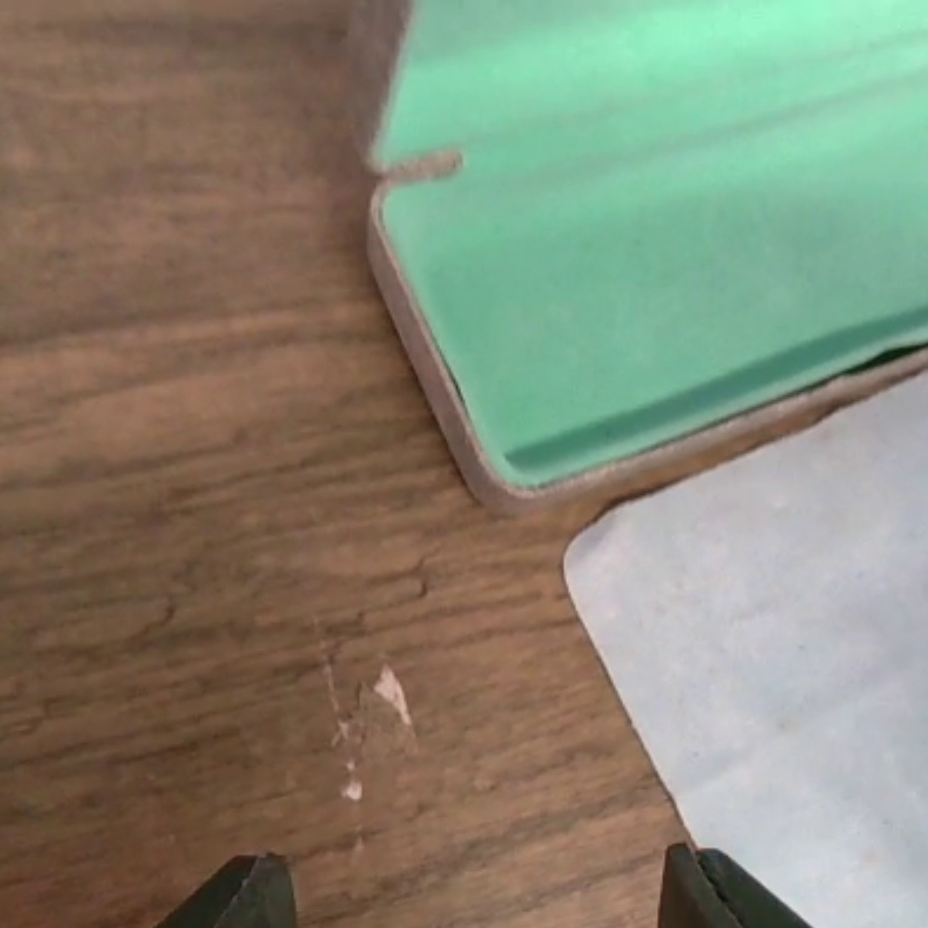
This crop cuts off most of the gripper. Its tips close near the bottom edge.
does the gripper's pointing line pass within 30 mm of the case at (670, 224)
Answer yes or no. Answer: No
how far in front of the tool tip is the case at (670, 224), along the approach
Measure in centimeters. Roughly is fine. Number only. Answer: 14
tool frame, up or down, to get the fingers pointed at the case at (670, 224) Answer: up
